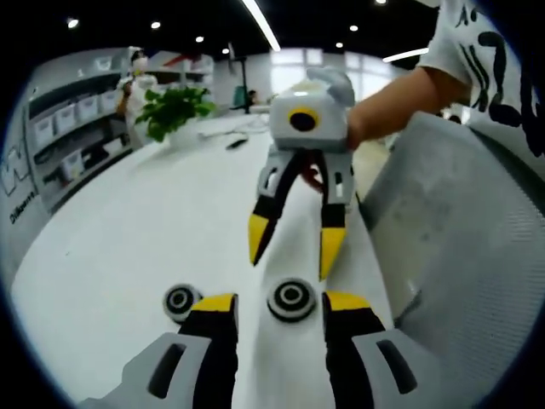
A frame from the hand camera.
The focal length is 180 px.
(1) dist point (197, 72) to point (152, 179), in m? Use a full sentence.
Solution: Taking depth into account, point (197, 72) and point (152, 179) are 3.87 m apart.
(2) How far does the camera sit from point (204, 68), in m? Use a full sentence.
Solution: Measured from the camera, point (204, 68) is 3.04 m away.
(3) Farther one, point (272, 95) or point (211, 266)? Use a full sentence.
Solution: Comparing point (211, 266) and point (272, 95), the more distant object is point (272, 95).
